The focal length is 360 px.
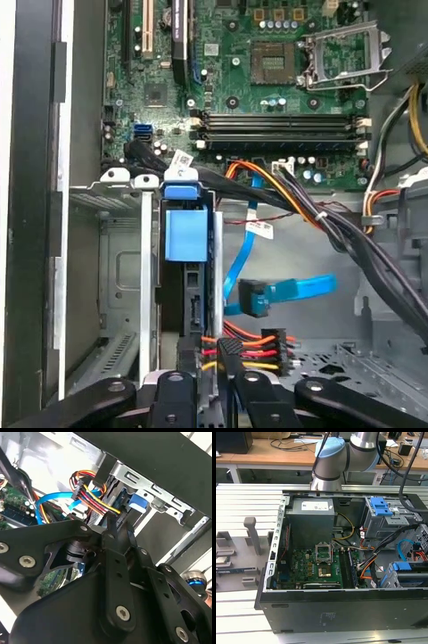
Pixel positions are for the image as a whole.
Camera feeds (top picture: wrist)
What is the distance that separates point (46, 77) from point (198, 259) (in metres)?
0.117

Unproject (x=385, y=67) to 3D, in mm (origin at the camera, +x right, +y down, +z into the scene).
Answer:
(147, -125, 316)

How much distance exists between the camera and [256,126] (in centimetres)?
32.3

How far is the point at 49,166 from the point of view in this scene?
0.164 meters

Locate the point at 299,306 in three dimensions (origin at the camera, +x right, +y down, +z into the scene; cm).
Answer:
(8.0, 8.7, 34.1)

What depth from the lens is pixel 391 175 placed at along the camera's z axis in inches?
13.56

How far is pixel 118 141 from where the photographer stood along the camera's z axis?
0.321m

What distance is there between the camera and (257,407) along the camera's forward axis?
0.094m

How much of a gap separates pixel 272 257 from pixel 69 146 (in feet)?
0.746

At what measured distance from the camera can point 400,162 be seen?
347 millimetres

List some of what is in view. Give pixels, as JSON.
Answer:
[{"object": "yellow-red power plug", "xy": [249, 343]}, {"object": "blue data cable", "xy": [284, 289]}]

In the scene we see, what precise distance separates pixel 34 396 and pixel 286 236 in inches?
9.89

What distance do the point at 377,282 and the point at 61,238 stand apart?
188 millimetres

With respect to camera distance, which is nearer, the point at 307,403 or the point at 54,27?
the point at 307,403

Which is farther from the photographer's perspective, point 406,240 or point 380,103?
point 380,103

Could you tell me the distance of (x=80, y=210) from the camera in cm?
26.4

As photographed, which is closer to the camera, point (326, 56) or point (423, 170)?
point (423, 170)

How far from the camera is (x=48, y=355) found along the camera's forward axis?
0.161 metres
